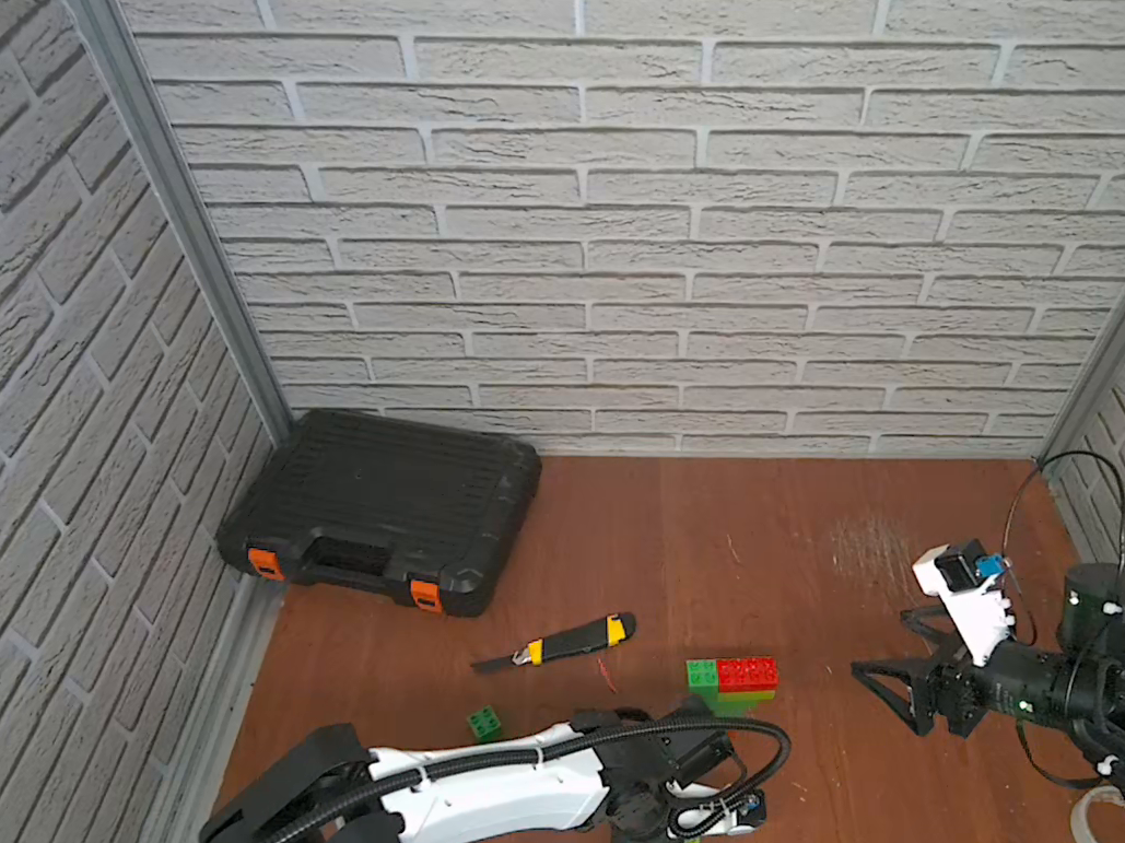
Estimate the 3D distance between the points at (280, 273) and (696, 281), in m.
0.545
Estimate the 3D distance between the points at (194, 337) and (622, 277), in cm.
54.6
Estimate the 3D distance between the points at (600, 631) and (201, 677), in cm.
51.9
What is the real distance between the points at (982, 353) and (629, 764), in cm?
84.1
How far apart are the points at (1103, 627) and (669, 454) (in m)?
0.789
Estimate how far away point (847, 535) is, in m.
1.145
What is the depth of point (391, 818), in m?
0.455
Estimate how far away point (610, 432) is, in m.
1.242
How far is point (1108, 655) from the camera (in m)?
0.537
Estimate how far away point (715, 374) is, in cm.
115.2
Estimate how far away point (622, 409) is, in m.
1.207
